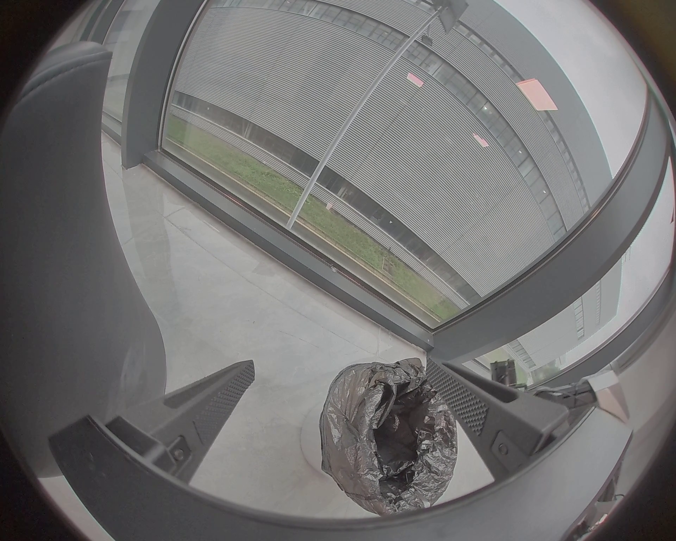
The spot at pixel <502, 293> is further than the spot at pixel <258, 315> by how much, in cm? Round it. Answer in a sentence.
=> Relative to the camera, the spot at pixel <502, 293> is deeper than the spot at pixel <258, 315> by 8 centimetres.
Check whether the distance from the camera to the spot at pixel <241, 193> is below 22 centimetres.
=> no
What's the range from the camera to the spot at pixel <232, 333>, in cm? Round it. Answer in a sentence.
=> The camera is separated from the spot at pixel <232, 333> by 36 centimetres.
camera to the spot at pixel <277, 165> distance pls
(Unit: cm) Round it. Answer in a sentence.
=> The camera sees the spot at pixel <277, 165> at a depth of 46 centimetres.
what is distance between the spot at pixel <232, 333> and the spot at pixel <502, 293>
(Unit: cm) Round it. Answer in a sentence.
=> The distance of the spot at pixel <232, 333> from the spot at pixel <502, 293> is about 83 centimetres.
